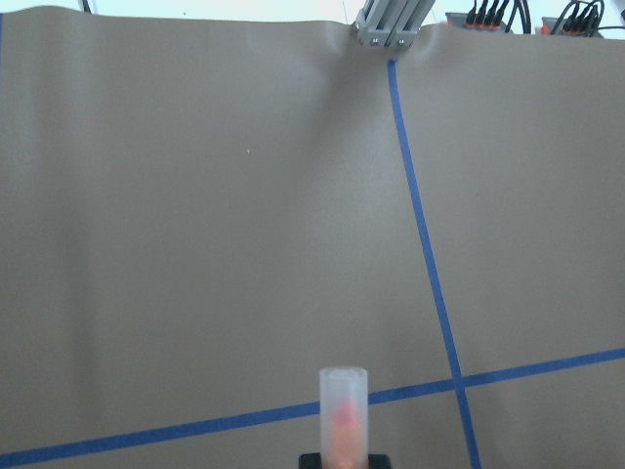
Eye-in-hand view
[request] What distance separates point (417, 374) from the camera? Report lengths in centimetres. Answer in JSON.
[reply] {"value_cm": 42.5}
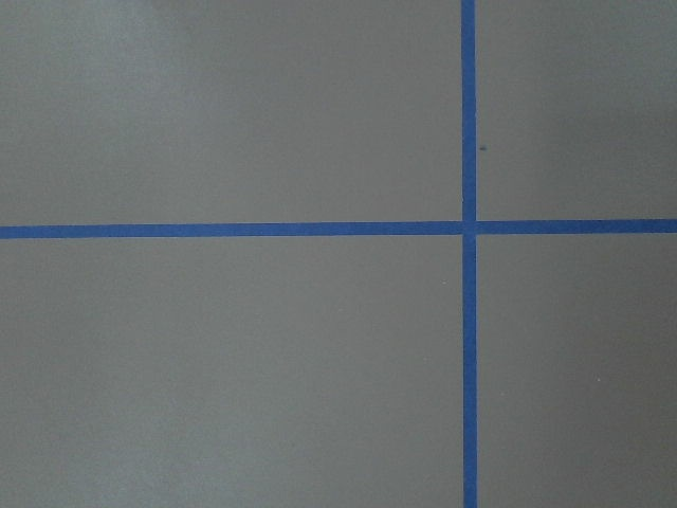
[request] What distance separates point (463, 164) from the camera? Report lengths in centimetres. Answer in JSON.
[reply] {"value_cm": 37.0}
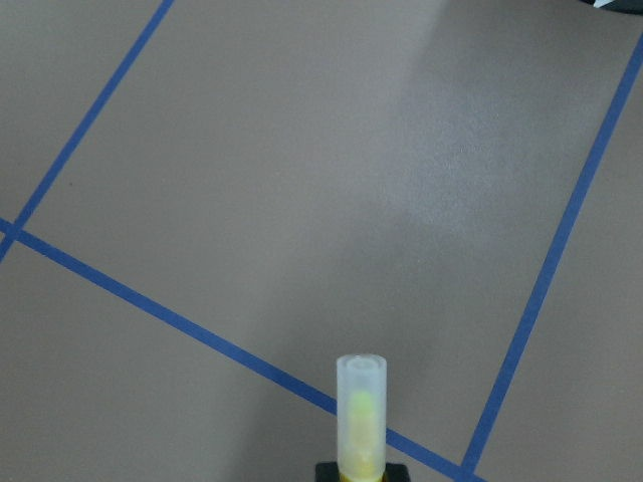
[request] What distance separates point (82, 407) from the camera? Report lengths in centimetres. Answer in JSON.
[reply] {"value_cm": 35.2}
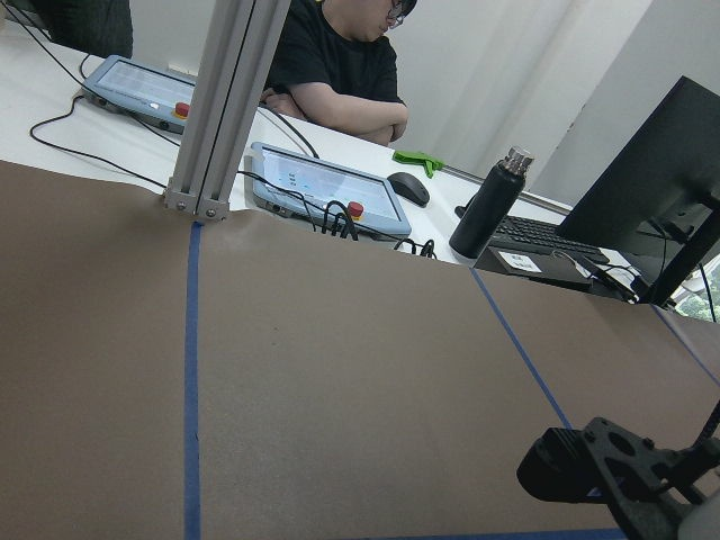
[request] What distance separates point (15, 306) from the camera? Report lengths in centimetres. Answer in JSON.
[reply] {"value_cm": 40.2}
